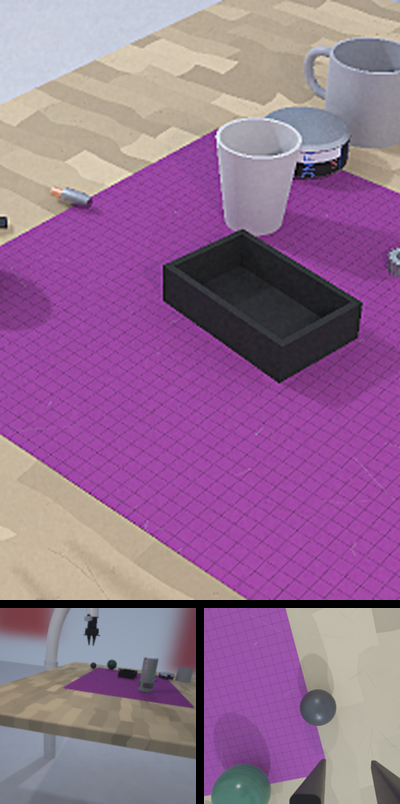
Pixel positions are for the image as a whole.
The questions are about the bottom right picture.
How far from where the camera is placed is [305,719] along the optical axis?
0.828 feet

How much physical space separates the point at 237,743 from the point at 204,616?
15.1cm

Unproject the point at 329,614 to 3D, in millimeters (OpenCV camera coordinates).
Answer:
(30, -98, 253)

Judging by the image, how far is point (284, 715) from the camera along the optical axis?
288 millimetres

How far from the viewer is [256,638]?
0.892 ft

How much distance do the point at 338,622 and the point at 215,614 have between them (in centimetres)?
13.5

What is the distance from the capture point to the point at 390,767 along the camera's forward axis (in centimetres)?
28.2

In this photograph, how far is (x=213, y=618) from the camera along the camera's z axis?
275 millimetres

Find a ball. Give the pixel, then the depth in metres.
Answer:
(318, 707), 0.238 metres

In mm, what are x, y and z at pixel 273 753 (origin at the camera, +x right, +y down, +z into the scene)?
(-35, 59, 303)

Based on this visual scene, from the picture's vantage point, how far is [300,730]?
289 mm

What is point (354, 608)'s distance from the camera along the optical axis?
24.8 centimetres

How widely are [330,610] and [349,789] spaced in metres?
0.215

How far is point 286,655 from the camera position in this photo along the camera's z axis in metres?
0.271
